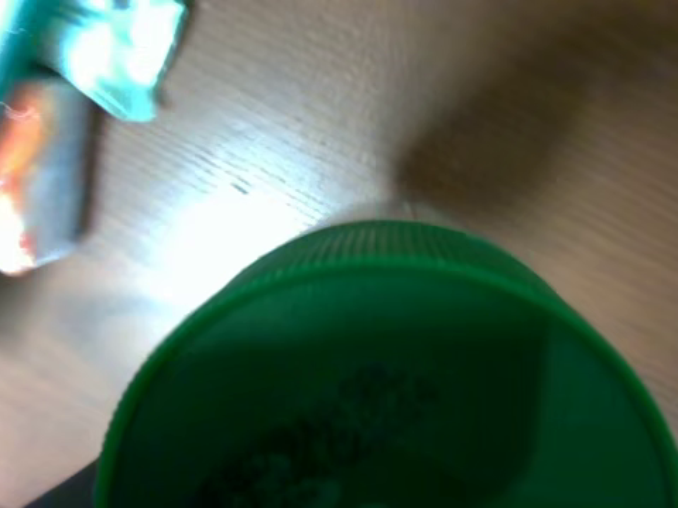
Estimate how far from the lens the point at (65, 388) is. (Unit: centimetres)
23.6
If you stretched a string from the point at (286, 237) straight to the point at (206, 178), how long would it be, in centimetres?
3.9
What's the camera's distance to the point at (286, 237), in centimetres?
18.7
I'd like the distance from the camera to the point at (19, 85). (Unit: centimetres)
14.7
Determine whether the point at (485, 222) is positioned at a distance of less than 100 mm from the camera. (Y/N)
N
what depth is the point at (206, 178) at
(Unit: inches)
7.3
